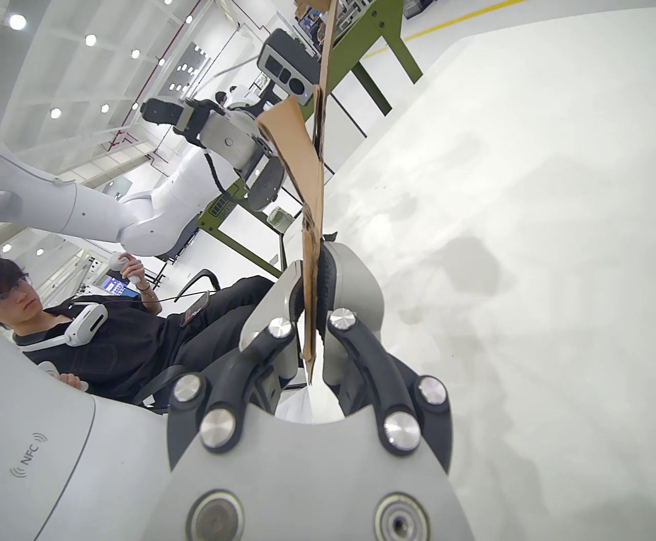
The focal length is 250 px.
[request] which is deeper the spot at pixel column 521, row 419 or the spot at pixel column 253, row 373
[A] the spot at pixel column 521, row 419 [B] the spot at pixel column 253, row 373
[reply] A
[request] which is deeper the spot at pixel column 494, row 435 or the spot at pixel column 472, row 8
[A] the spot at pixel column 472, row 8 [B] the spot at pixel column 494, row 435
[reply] A
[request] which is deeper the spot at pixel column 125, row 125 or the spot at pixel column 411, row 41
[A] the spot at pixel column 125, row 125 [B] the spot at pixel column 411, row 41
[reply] A
